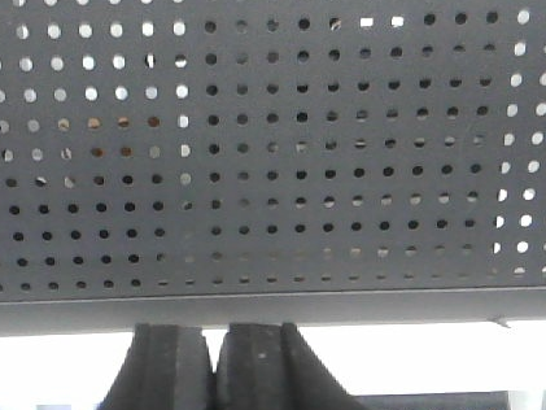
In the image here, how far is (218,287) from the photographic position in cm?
37.0

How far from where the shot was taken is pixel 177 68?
0.324 metres

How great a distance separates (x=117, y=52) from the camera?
31.8 cm

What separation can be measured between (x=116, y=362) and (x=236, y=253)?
93 millimetres

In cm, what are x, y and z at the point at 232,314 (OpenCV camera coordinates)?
(-2.4, 6.5, 37.8)

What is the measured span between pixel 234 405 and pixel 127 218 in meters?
0.275

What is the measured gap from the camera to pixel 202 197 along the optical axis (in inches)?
13.76

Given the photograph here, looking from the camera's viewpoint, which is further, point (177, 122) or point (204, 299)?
point (204, 299)

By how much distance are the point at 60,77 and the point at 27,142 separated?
4.0 cm

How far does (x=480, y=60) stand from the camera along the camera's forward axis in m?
0.337

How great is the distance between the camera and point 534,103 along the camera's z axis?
0.348 meters

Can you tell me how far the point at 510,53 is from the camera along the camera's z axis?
338 mm

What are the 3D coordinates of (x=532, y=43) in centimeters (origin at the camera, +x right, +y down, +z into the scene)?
(12.9, -8.1, 33.7)

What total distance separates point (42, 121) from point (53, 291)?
10.0cm

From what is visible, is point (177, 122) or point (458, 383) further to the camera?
point (458, 383)

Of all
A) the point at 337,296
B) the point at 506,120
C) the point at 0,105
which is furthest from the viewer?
the point at 337,296

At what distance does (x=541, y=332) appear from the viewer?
15.26 inches

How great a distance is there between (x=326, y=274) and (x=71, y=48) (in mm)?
189

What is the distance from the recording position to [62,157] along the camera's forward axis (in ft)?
1.096

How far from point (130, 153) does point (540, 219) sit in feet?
0.751

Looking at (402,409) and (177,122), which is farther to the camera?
(402,409)

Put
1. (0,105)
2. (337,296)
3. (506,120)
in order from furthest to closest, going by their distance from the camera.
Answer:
(337,296) > (506,120) > (0,105)

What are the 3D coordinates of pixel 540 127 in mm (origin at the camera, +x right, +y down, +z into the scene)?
(139, -41, 353)
